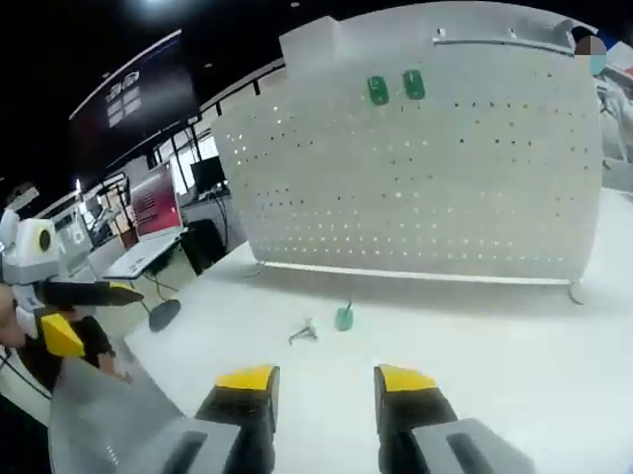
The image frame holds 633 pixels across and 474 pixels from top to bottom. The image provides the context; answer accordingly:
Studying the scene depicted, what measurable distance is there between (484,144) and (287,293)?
0.418 metres

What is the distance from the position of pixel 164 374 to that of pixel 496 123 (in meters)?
0.630

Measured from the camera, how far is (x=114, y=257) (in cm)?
323.0

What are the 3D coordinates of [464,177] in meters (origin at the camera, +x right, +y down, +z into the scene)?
(0.205, -0.087, 0.286)

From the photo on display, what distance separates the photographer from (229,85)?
3.720 meters

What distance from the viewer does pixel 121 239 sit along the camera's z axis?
11.790 ft

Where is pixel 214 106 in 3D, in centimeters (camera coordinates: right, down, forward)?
(-217.7, -282.4, 431.7)

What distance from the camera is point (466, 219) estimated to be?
0.310 meters

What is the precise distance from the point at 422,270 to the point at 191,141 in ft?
20.144

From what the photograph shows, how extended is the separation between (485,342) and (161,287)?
3168 millimetres

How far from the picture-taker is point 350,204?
40.0 cm

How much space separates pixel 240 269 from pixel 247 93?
14.401 feet

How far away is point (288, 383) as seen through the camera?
0.865 feet

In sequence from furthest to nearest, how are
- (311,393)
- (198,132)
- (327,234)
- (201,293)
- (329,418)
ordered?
(198,132), (201,293), (327,234), (311,393), (329,418)

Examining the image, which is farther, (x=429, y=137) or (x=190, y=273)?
(x=190, y=273)

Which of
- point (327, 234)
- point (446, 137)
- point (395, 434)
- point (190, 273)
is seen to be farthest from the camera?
point (190, 273)

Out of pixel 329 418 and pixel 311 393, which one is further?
pixel 311 393

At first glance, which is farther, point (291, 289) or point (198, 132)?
point (198, 132)

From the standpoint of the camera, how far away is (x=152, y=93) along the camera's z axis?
51.6 cm

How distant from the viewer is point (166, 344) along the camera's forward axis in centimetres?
37.7

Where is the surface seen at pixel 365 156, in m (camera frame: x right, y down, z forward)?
(0.074, -0.122, 0.348)

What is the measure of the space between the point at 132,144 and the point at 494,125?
0.896 meters

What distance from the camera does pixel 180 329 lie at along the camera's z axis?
415mm
